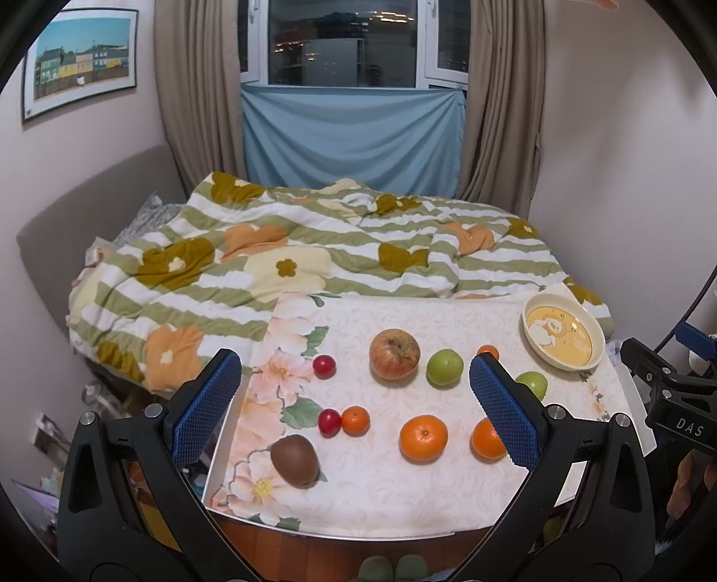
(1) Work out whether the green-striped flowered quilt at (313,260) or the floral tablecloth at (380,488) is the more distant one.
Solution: the green-striped flowered quilt
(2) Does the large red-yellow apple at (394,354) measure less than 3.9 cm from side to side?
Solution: no
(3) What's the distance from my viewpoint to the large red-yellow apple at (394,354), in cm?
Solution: 34.5 cm
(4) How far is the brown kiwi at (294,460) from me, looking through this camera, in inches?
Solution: 9.6 in
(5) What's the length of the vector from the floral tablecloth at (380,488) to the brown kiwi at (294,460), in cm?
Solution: 10.7 cm
